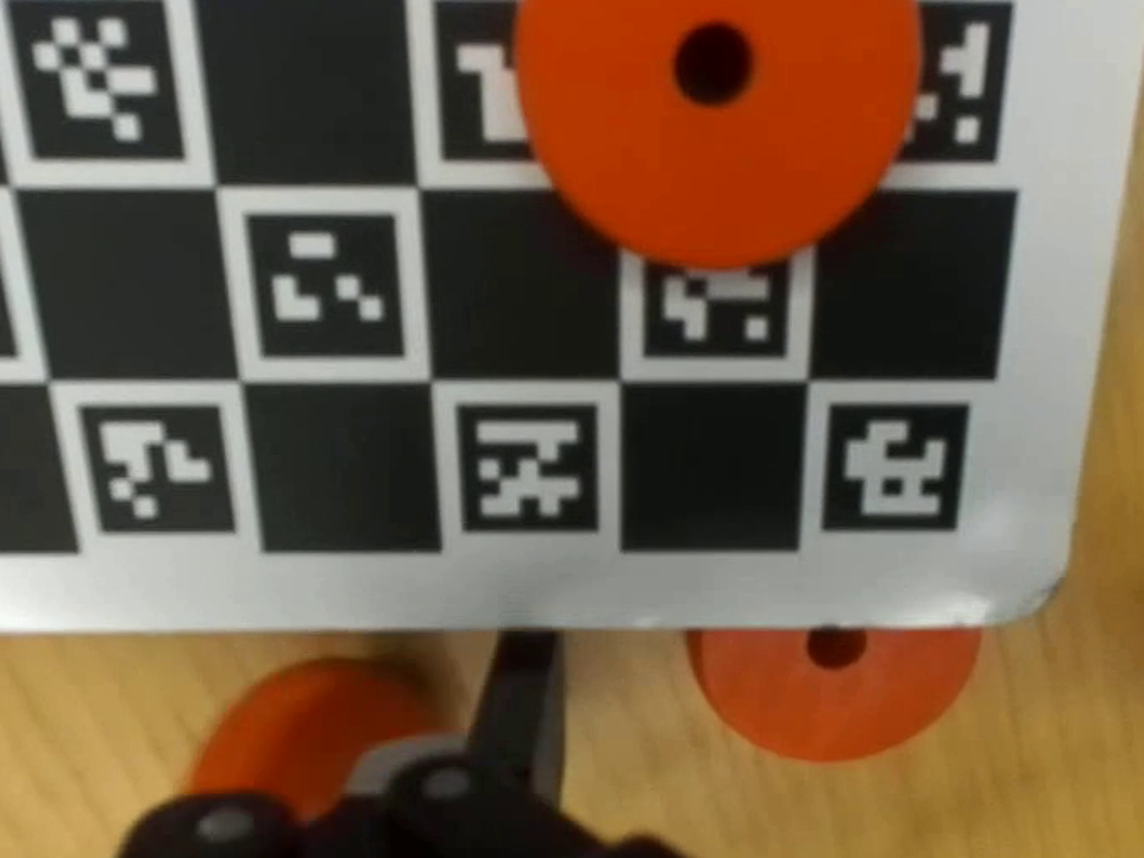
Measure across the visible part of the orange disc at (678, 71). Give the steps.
Real size ≈ 3.6 cm
Edge pixels: (517, 71), (918, 71)
Size in the image = 918 - 517 = 401 px
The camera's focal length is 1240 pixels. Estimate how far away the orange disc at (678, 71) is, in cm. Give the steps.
Depth = focal length · real size / size in the image = 1240 · 3.6 / 401 = 11.1 cm
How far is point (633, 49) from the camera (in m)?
0.110
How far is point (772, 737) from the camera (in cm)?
15.9
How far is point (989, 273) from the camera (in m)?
0.128
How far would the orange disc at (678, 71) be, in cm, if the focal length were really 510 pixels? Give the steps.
Depth = focal length · real size / size in the image = 510 · 3.6 / 401 = 4.6 cm
